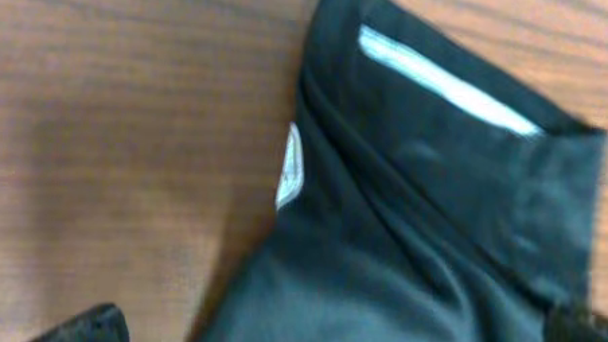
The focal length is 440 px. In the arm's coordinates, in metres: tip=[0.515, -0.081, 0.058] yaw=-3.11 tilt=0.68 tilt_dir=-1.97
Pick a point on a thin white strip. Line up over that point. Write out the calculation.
Thin white strip: pixel (441, 82)
Going straight down, the gripper lands at: (277, 291)
Error right in the image ≈ 0.066 m
Error up in the image ≈ 0.083 m
Image right, in the arm's axes = (cos(yaw), sin(yaw)) = (cos(-3.11), sin(-3.11)) = (-1.000, -0.032)
Image up, in the arm's axes = (-sin(yaw), cos(yaw)) = (0.032, -1.000)
Move = error right × image right + error up × image up = 0.066 × (-1.000, -0.032) + 0.083 × (0.032, -1.000) = (-0.063, -0.085) m
Goal = tip + move = (0.515, -0.081) + (-0.063, -0.085) = (0.452, -0.166) m
Distance to move = √((-0.063)² + (-0.085)²) = 0.106 m
Lined up already (within 0.02 m)? 0.106 ≥ 0.02, so no
